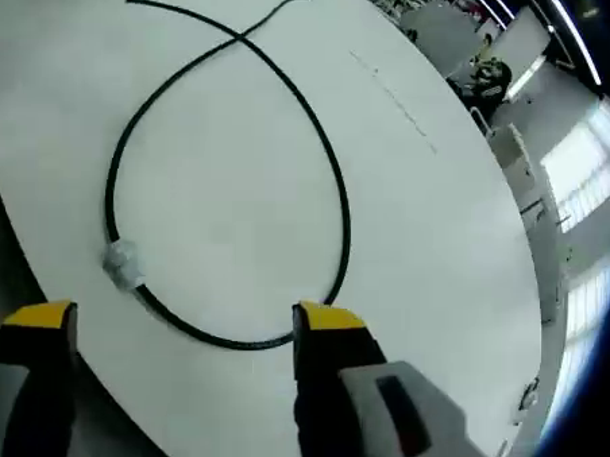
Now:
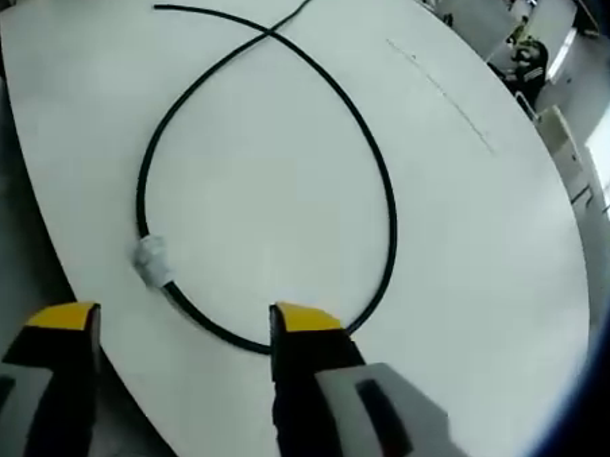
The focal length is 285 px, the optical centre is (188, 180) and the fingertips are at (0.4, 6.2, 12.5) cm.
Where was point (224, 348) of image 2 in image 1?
[200, 348]
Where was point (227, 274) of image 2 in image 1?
[196, 274]
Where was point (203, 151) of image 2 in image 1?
[171, 151]
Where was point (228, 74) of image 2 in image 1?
[198, 77]
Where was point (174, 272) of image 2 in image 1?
[145, 275]
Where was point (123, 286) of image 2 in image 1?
[94, 288]
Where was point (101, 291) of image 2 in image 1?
[72, 293]
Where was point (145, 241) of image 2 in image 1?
[116, 245]
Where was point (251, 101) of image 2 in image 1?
[220, 104]
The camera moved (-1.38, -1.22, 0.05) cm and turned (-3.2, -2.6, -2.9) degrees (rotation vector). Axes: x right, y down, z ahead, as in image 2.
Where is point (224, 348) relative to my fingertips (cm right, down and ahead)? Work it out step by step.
Same point in image 1: (200, 348)
Lens distortion: too large to triangulate
Depth ≈ 15.5 cm
Right of the camera ≈ 2.2 cm
Down from the camera ≈ 10.6 cm
From the fingertips = (right, down, depth) - fingertips = (2.2, 10.6, 15.5) - (0.4, 6.2, 12.5) = (1.8, 4.4, 3.0) cm
Between the fingers? no
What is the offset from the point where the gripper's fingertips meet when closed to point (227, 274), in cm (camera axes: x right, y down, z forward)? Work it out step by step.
Same point in image 1: (196, 274)
Lens distortion: too large to triangulate
Depth ≈ 18.1 cm
Right of the camera ≈ 2.6 cm
Down from the camera ≈ 6.3 cm
From the fingertips = (right, down, depth) - fingertips = (2.6, 6.3, 18.1) - (0.4, 6.2, 12.5) = (2.2, 0.1, 5.6) cm
Between the fingers? no
